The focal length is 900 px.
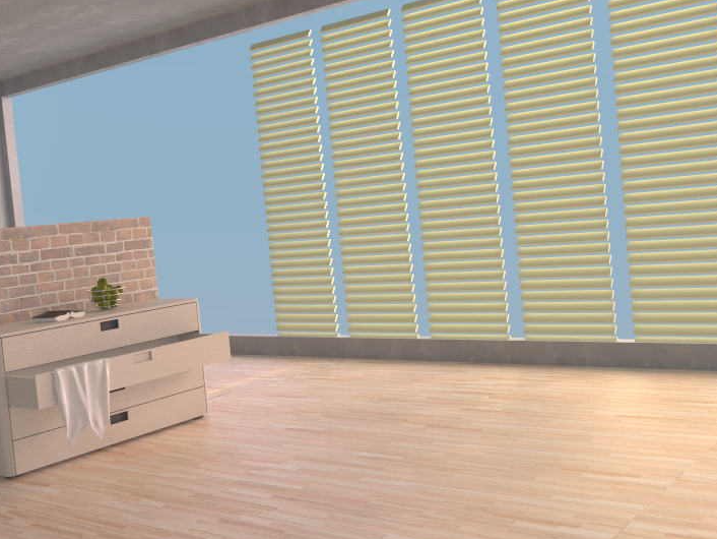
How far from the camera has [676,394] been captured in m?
4.27

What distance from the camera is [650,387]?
14.6 ft

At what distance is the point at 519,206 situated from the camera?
17.3 feet

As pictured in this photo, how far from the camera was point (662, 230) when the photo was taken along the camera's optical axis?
15.8 feet

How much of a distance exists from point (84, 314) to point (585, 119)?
2846 mm

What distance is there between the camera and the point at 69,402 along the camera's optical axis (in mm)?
3655

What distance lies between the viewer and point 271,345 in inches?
255

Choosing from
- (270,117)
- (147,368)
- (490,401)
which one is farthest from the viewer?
(270,117)

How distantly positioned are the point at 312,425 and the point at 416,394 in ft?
2.42

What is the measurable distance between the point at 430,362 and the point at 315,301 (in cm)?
101

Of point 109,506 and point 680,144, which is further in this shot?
point 680,144

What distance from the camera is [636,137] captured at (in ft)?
15.9

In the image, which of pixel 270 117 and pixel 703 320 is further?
pixel 270 117

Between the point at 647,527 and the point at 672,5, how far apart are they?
2.99 meters

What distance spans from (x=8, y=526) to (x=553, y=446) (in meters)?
2.04

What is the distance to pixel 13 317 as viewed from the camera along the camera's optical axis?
4201 mm

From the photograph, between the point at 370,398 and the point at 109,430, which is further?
the point at 370,398

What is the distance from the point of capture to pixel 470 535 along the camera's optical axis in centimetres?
269

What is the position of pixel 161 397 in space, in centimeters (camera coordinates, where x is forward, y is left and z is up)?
(434, 96, -62)

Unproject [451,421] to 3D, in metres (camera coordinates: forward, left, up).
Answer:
(4.09, -0.41, -0.68)

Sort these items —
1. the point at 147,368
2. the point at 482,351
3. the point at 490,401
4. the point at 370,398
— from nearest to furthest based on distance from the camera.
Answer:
the point at 147,368
the point at 490,401
the point at 370,398
the point at 482,351

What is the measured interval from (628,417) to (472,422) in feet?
2.14

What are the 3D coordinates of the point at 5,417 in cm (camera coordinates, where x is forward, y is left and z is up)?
(366, 146, -61)
